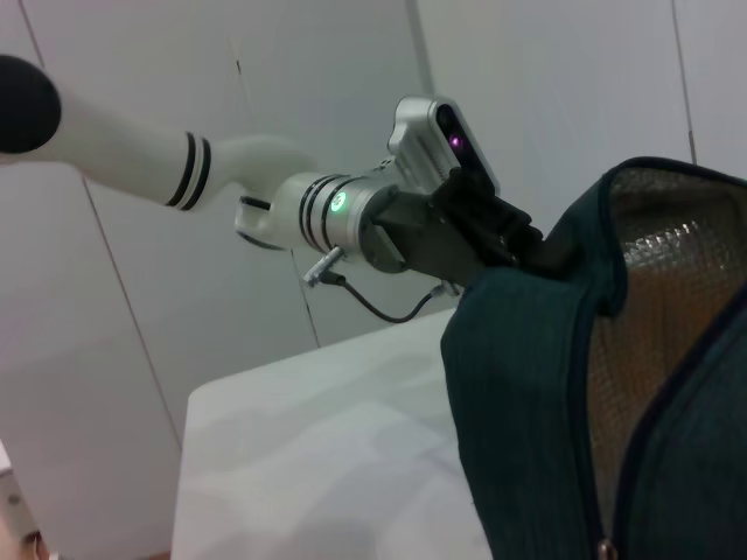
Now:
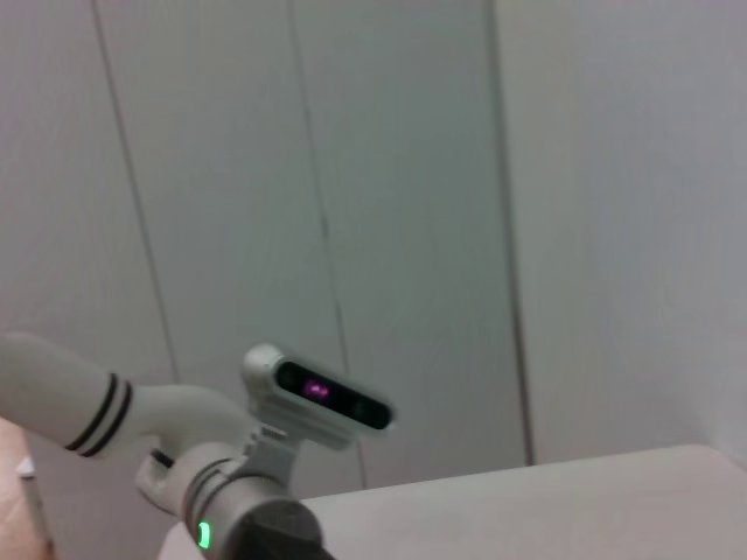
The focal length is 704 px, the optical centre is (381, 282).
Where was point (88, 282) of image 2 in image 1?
[35, 244]
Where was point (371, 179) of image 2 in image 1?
[301, 103]
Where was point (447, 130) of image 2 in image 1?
[366, 46]
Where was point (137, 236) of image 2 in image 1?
[78, 190]
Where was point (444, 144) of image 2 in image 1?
[365, 60]
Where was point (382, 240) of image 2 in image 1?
[320, 162]
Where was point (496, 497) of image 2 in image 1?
hidden
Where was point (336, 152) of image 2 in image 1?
[264, 80]
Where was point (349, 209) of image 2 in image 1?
[284, 135]
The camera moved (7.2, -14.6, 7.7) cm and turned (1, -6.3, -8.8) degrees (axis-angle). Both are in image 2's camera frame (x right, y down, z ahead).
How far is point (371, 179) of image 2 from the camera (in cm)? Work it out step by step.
Same point in image 1: (301, 103)
Lens distortion: small
Corrected for the turn = (301, 103) rotated by (-1, 6.3, 8.8) degrees = (406, 113)
Shift in y = 113 - 179 = -66 px
Pixels from centre = 113 - 282 = -169 px
Depth = (focal length * move down - pixels from centre * move ahead) / shift = (704 * (-14.6) - (-169) * 7.7) / (-66) = (-10278.4 - (-1301.3)) / (-66) = -8977.1 / (-66) = 136.0 cm
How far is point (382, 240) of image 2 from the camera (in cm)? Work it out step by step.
Same point in image 1: (320, 162)
Lens distortion: small
Corrected for the turn = (320, 162) rotated by (-1, 6.3, 8.8) degrees = (415, 173)
Shift in y = 173 - 240 = -67 px
Pixels from centre = 173 - 282 = -109 px
Depth = (focal length * move down - pixels from centre * move ahead) / shift = (704 * (-14.6) - (-109) * 7.7) / (-67) = (-10278.4 - (-839.3)) / (-67) = -9439.1 / (-67) = 140.9 cm
